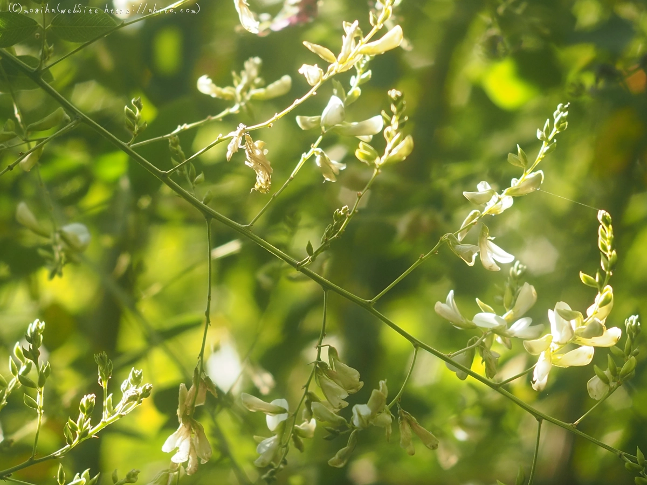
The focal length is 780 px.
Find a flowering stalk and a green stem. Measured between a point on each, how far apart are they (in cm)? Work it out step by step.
Flowering stalk: at (289, 179), depth: about 18.5 cm
Green stem: at (208, 296), depth: about 18.6 cm
Gap across the image: about 3.4 cm
Depth gap = 18.6 - 18.5 = 0.1 cm
Straight-line distance = sqrt(gap across the image^2 + depth gap^2) = sqrt(3.4^2 + 0.1^2) = 3.4 cm
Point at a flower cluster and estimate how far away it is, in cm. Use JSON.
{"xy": [190, 430], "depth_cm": 19.1}
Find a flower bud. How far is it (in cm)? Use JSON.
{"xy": [261, 405], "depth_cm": 20.0}
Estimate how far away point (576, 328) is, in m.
0.19
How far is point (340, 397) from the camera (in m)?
0.19
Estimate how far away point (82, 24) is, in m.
0.20
